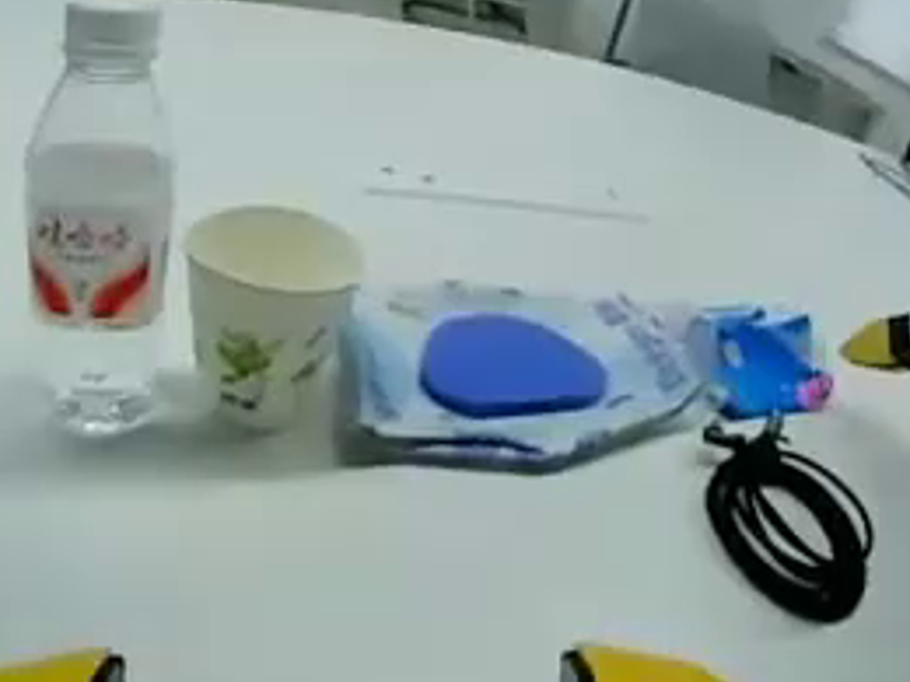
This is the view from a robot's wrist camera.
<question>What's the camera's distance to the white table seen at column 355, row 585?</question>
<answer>Around 27.2 cm.</answer>
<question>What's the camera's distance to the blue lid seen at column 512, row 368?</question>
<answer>Around 38.3 cm.</answer>
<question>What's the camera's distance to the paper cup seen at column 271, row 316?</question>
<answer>Around 28.2 cm.</answer>
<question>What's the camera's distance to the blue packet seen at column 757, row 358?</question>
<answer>Around 45.9 cm.</answer>
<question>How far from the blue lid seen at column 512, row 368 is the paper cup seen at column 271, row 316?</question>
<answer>Around 15.5 cm.</answer>
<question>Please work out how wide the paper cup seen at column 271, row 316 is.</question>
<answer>Around 6.1 cm.</answer>
